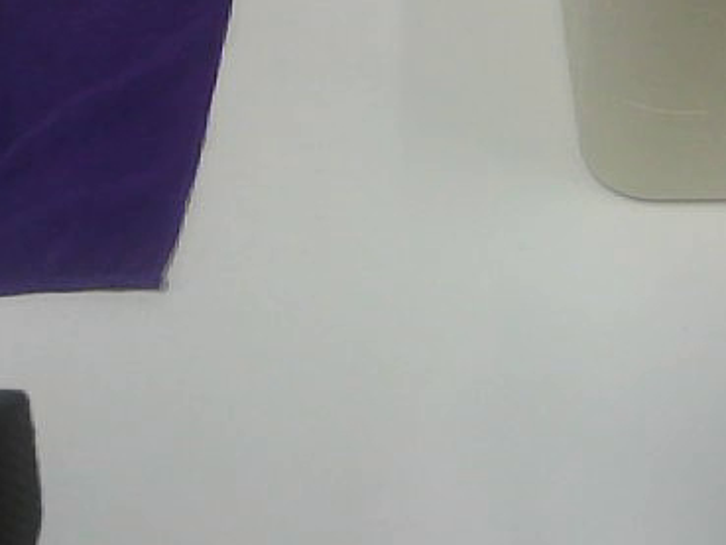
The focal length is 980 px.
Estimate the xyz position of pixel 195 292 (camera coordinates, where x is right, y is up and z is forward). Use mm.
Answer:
(-73, -8, 435)

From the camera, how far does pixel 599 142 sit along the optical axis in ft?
1.422

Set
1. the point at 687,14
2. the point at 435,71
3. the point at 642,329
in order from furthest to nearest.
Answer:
the point at 435,71, the point at 642,329, the point at 687,14

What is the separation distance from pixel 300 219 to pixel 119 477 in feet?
0.453

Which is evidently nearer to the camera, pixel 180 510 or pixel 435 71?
pixel 180 510

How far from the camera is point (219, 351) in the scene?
1.369 feet

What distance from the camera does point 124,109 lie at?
500mm

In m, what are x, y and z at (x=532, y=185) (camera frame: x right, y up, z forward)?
(0.080, 0.041, 0.459)

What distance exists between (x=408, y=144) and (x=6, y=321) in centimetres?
19.9

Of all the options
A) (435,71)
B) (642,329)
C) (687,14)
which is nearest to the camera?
(687,14)

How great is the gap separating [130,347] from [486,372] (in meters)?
0.149

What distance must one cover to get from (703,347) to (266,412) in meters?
0.180

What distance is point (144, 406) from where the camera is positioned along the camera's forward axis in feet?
1.326

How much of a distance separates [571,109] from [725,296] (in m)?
0.124

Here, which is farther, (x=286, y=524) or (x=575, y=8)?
(x=575, y=8)

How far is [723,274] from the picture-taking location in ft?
1.395

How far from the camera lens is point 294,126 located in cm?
48.9

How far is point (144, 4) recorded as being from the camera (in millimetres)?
548

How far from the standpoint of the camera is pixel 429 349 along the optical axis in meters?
0.412

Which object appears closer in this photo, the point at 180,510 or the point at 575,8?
the point at 180,510

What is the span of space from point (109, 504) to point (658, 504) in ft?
0.669

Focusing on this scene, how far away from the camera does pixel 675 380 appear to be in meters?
0.398

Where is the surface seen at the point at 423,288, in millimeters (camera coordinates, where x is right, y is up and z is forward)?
(27, -7, 430)
